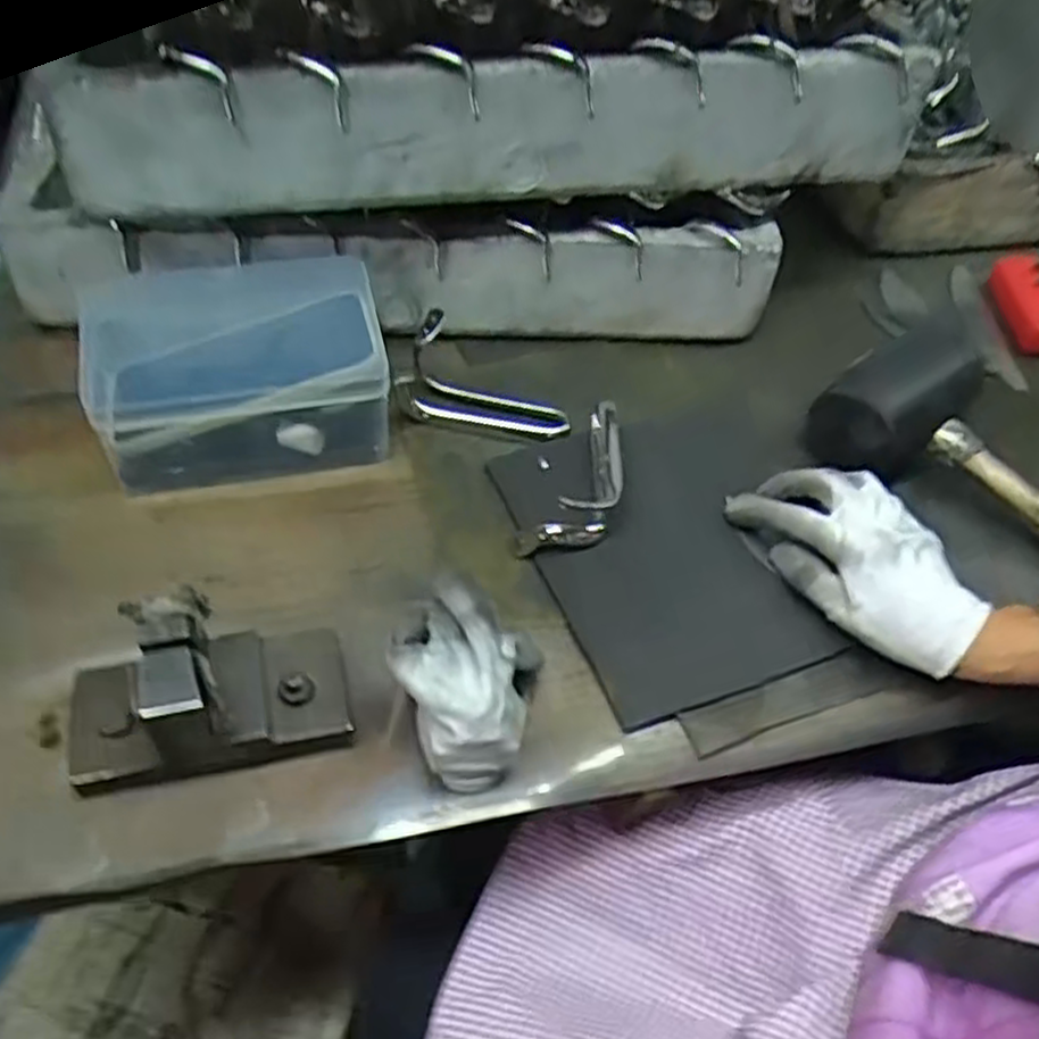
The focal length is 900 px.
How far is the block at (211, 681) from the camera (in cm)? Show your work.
Edge pixels: (69, 704), (344, 659)
Real size ≈ 13.4 cm
Size in pixels = √((344 − 69)² + (704 − 659)²) = 279 px
Distance = focal length × real size ÷ size in pixels = 900 × 13.4 ÷ 279 = 43.2 cm
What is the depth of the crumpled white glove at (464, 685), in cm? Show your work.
Edge pixels: (458, 578), (458, 793)
Real size ≈ 10.8 cm
Size in pixels = 793 − 578 = 215 px
Distance = focal length × real size ÷ size in pixels = 900 × 10.8 ÷ 215 = 45.2 cm
